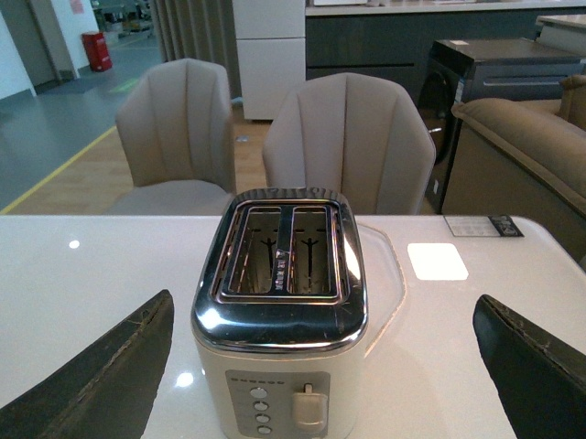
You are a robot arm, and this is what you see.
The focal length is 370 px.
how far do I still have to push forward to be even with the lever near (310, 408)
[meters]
0.107

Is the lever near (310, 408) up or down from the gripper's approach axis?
down

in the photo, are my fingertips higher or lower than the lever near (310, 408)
higher

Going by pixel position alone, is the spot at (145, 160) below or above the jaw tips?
above

